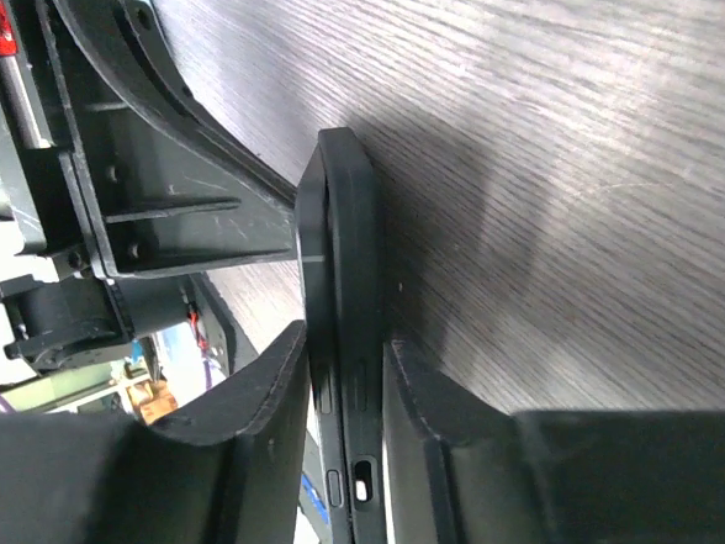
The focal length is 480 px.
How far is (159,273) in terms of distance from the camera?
18.0 centimetres

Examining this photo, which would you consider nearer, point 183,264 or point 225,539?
point 225,539

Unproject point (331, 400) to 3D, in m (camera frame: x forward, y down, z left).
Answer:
(0.135, 0.036, 0.009)

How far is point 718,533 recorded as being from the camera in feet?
0.10

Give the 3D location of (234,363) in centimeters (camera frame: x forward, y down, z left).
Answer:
(42.0, 8.0, 11.2)

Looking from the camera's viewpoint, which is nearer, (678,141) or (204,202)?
(678,141)

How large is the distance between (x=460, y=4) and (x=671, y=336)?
0.09 m

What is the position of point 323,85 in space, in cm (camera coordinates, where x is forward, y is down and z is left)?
(17.7, -6.8, 1.4)

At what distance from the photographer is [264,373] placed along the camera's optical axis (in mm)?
98

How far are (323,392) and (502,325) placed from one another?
2.12 inches

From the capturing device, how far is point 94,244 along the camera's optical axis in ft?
0.57

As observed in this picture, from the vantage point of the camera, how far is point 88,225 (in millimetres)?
171

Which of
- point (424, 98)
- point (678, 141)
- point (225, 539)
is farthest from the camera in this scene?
point (424, 98)

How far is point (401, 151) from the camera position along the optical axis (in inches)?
5.98

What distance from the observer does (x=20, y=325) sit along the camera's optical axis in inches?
14.25

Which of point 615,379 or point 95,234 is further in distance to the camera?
point 95,234

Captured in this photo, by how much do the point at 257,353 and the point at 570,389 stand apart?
10.96 inches

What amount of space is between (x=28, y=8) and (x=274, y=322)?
20.3 cm

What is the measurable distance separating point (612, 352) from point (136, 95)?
157 mm

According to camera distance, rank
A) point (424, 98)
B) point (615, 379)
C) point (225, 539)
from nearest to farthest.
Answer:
point (225, 539) < point (615, 379) < point (424, 98)

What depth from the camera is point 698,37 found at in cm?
8.0

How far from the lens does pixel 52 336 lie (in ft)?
1.19

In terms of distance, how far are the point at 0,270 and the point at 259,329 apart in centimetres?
23.4
